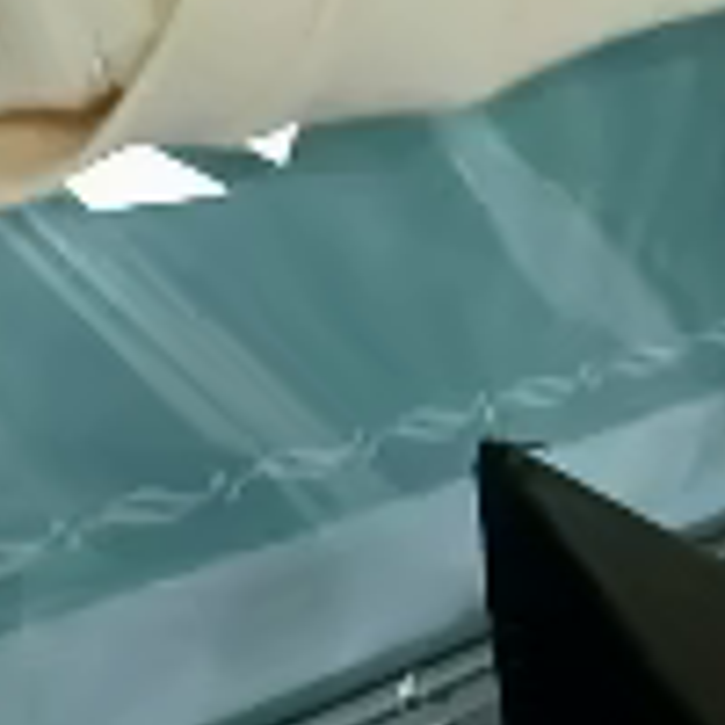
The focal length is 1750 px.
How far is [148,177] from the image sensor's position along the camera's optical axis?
0.258 meters

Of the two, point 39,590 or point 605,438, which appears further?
point 605,438

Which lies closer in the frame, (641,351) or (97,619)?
(97,619)

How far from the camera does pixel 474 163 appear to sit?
0.316 meters

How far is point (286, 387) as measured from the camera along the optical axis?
315 millimetres

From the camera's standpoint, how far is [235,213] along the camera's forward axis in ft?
0.911

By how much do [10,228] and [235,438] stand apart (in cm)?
8.0

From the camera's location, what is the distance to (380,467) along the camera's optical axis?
1.159ft

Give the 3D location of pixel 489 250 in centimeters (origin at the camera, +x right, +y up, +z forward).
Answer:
(2.4, 2.2, 33.5)

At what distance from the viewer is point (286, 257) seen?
29.3cm

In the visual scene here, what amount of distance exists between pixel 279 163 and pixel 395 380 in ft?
0.238

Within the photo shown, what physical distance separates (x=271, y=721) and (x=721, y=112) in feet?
0.528

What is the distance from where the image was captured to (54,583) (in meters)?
0.300

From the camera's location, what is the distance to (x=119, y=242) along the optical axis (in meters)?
0.263

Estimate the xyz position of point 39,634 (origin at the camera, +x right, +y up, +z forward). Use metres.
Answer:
(-0.057, -0.048, 0.306)

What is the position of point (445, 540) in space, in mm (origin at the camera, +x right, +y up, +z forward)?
(18, -39, 390)

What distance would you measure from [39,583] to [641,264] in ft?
0.502

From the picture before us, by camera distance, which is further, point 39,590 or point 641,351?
point 641,351

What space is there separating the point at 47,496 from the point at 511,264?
108 mm

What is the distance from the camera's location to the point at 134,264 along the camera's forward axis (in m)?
0.268

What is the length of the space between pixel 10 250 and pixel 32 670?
9.5cm
